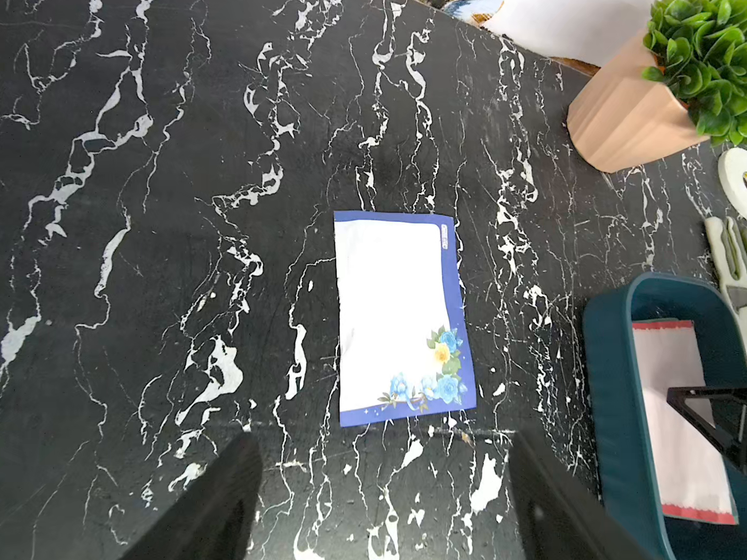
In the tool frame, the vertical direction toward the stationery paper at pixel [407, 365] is down.
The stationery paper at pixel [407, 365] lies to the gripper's right.
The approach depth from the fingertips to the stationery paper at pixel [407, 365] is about 0.164 metres.
